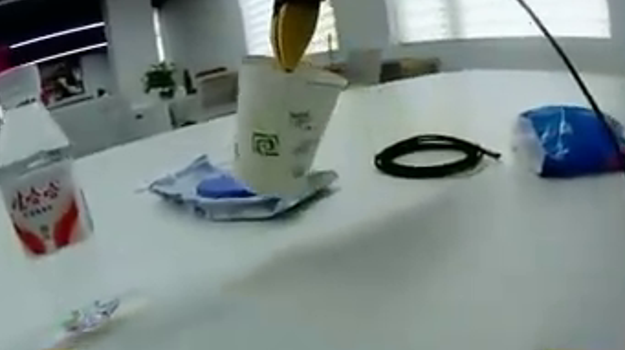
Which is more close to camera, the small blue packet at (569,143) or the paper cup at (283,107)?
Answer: paper cup
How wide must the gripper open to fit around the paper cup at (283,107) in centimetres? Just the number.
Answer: 5.4
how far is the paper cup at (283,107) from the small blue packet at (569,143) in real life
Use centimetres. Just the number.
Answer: 31.9
